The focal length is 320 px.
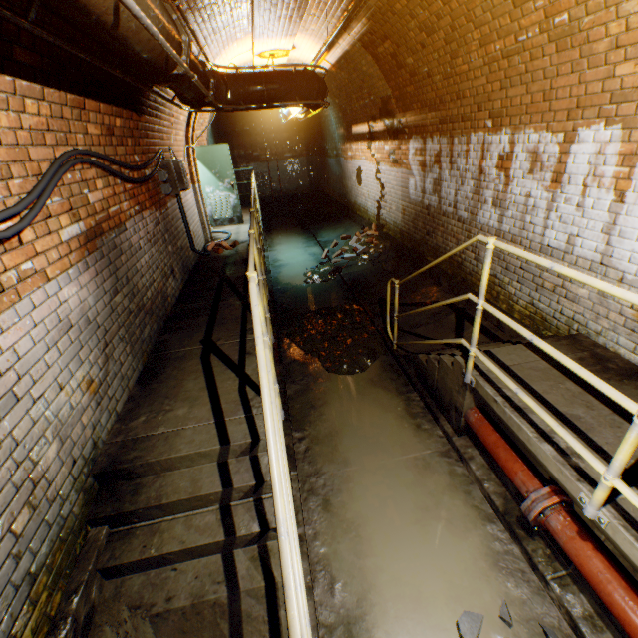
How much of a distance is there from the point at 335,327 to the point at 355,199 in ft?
21.9

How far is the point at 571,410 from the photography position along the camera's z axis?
247cm

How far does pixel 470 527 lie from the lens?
8.90 ft

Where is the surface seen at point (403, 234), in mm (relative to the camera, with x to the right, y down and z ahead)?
(1928, -1928, 7301)

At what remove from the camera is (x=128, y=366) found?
10.3 ft

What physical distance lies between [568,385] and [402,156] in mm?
5572

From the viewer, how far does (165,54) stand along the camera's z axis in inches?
92.2

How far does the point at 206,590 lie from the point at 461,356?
2776mm

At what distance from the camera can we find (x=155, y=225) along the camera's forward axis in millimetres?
4500

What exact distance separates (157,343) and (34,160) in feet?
7.23

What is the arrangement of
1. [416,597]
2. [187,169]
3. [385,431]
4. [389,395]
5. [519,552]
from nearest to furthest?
[416,597] → [519,552] → [385,431] → [389,395] → [187,169]

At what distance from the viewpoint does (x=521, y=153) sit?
363cm

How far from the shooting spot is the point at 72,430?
2.23 meters

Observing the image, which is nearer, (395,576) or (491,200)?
(395,576)

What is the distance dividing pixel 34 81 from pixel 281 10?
4.35m

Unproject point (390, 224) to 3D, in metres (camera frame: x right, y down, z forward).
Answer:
(1.78, -2.35, 7.97)

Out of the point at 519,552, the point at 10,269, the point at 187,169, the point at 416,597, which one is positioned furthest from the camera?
the point at 187,169

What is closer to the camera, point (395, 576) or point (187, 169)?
point (395, 576)

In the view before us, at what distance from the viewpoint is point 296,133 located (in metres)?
14.6

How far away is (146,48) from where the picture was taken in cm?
205

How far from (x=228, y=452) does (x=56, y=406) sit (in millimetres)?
1200

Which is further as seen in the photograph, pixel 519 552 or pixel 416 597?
pixel 519 552

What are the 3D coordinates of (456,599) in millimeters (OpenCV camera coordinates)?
(992, 2031, 2309)
